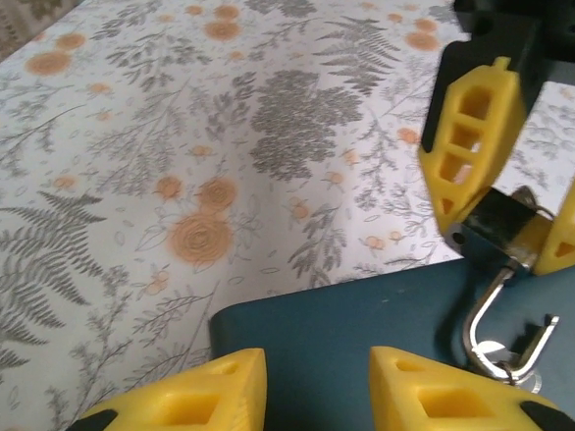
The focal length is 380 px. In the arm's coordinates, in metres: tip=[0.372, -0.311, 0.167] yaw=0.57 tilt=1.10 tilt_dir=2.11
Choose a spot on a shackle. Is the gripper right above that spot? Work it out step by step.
Shackle: pixel (470, 331)
Spot straight below the gripper: (313, 385)
Gap right in the image ≈ 0.048 m
Gap up in the image ≈ 0.016 m
Image right, in the arm's axes = (cos(yaw), sin(yaw)) = (cos(0.57), sin(0.57)) = (0.842, 0.540)
Image up, in the arm's axes = (-sin(yaw), cos(yaw)) = (-0.540, 0.842)
Move = gap right · image right + gap up · image up = 0.048 · (0.842, 0.540) + 0.016 · (-0.540, 0.842) = (0.032, 0.039) m
New position = tip + move = (0.372, -0.311) + (0.032, 0.039) = (0.404, -0.272) m
Length of the move = √(0.032² + 0.039²) = 0.050 m
Lined up (within 0.02 m)? 0.050 ≥ 0.02, so no
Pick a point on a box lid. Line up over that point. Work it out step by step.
Box lid: pixel (366, 322)
Spot straight below the gripper: (313, 385)
Gap right in the image ≈ 0.017 m
Gap up in the image ≈ 0.020 m
Image right, in the arm's axes = (cos(yaw), sin(yaw)) = (cos(0.57), sin(0.57)) = (0.842, 0.540)
Image up, in the arm's axes = (-sin(yaw), cos(yaw)) = (-0.540, 0.842)
Move = gap right · image right + gap up · image up = 0.017 · (0.842, 0.540) + 0.020 · (-0.540, 0.842) = (0.004, 0.026) m
New position = tip + move = (0.372, -0.311) + (0.004, 0.026) = (0.376, -0.285) m
Length of the move = √(0.004² + 0.026²) = 0.026 m
Already lined up (within 0.02 m)? 0.026 ≥ 0.02, so no
